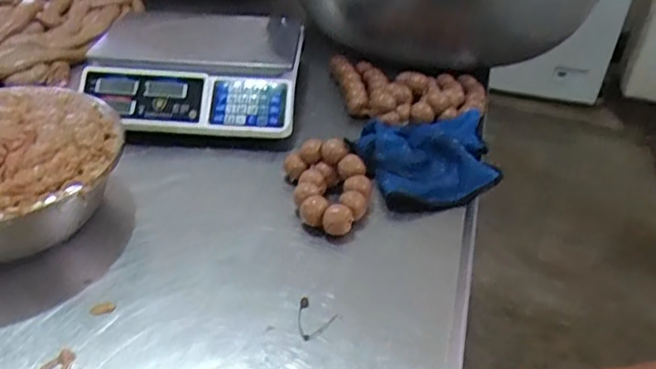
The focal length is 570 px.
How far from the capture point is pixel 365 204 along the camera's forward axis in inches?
28.40

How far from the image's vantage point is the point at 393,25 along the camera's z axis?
36.63 inches

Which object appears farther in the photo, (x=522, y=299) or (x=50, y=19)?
(x=522, y=299)

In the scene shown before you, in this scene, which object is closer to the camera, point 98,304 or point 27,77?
point 98,304

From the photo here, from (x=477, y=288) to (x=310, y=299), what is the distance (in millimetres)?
1131

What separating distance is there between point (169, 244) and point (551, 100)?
1.970 meters

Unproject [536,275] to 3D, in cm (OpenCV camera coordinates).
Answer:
(63.5, 27.7, 174.1)

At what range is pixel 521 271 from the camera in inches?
67.86

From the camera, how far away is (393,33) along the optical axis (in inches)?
38.08

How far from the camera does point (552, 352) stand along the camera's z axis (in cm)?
154.2

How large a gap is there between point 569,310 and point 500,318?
0.225m

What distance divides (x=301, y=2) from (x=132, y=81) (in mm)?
407

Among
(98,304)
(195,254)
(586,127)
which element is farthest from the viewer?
(586,127)

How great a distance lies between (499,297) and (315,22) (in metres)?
0.987

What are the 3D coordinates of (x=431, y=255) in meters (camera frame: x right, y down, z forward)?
(0.129, 0.089, 0.715)

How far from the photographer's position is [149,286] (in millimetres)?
643

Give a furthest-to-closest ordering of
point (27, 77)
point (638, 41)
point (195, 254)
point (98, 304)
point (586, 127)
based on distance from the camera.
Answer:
1. point (638, 41)
2. point (586, 127)
3. point (27, 77)
4. point (195, 254)
5. point (98, 304)

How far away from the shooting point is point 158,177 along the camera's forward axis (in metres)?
0.779

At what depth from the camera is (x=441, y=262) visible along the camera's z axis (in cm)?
71.1

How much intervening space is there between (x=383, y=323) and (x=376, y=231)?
0.465ft

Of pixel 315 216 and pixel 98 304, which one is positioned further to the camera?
pixel 315 216

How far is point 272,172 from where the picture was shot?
821 millimetres

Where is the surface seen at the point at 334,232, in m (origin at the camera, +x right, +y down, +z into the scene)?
(0.008, 0.059, 0.708)
